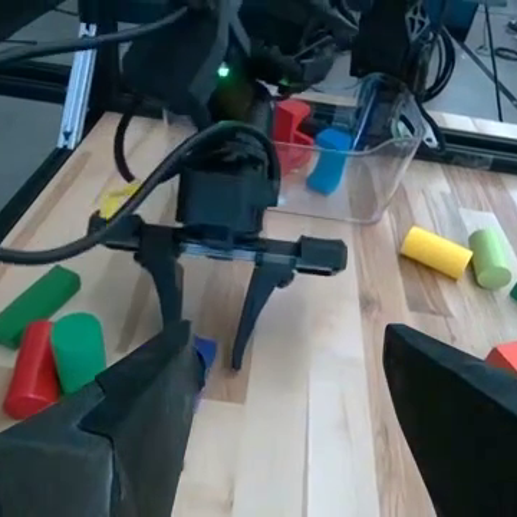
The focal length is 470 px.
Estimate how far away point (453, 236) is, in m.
0.501
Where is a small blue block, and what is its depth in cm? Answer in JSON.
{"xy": [325, 178], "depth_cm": 45.6}
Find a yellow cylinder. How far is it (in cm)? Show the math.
Position in the image: (427, 249)
Edges: (405, 238), (466, 266)
Size in the image = √((466 - 405)² + (266 - 238)²) = 67 px
True size ≈ 6.0 cm
Distance from the camera = focal length · true size / size in the image = 470 · 6.0 / 67 = 42.1 cm
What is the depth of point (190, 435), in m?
0.297
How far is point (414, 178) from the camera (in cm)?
58.4
